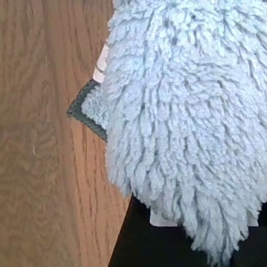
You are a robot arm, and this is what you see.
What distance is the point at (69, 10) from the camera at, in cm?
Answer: The point at (69, 10) is at a depth of 43.0 cm.
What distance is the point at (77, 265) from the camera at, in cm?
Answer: The point at (77, 265) is at a depth of 60.0 cm.
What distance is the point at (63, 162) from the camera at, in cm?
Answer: The point at (63, 162) is at a depth of 52.0 cm.
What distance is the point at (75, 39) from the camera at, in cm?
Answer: The point at (75, 39) is at a depth of 44.5 cm.
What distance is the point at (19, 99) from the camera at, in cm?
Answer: The point at (19, 99) is at a depth of 48.2 cm.
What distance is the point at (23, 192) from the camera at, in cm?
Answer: The point at (23, 192) is at a depth of 54.5 cm.
